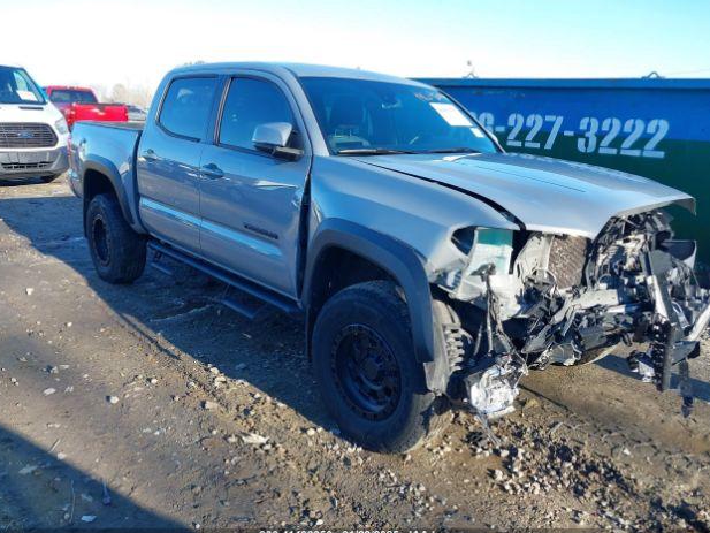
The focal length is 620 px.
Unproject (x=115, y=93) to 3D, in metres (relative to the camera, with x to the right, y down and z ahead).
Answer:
(-28.26, -20.39, 73.89)

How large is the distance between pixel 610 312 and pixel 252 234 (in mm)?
2153

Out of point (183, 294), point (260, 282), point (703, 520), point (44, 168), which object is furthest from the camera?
point (44, 168)

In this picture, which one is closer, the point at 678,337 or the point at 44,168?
the point at 678,337

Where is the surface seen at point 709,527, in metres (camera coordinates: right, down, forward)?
(1.59, 1.17, 2.79)

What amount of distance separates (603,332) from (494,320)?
23.7 inches

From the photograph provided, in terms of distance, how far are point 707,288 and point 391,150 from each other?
6.34ft

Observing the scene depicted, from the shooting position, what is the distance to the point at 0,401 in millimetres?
3683

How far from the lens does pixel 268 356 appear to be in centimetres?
443

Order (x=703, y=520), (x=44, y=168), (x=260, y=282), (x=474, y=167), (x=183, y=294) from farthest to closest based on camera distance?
(x=44, y=168) > (x=183, y=294) > (x=260, y=282) > (x=474, y=167) > (x=703, y=520)

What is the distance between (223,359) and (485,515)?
2.19 metres

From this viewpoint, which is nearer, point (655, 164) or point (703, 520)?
point (703, 520)

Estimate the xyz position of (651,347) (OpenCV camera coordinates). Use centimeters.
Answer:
(145, 39, 303)

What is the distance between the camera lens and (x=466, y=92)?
732 centimetres

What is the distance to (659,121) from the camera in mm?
5686

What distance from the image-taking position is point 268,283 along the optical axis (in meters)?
3.98

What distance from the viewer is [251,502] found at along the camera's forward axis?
2.86 m

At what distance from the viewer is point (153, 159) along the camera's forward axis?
16.2 ft

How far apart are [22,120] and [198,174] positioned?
7988mm

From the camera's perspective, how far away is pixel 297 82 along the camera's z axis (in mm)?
3849

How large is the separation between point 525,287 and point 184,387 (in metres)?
2.24

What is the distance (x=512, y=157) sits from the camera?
394cm

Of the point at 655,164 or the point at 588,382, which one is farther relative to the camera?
the point at 655,164
